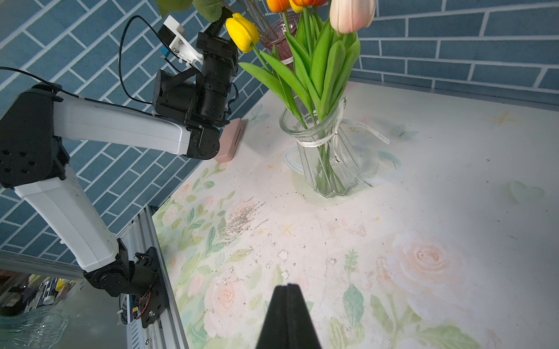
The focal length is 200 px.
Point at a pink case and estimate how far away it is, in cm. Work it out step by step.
Location: (230, 140)
Opposite edges: (221, 162), (238, 118)
Size in pixels = √((238 − 221)² + (162 − 118)²) = 47 px
Physical size ≈ 16.1 cm
Distance = focal length × physical size ÷ size in pixels = 200 × 16.1 ÷ 47 = 68.5 cm
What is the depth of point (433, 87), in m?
0.45
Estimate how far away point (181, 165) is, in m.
0.74
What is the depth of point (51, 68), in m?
0.46
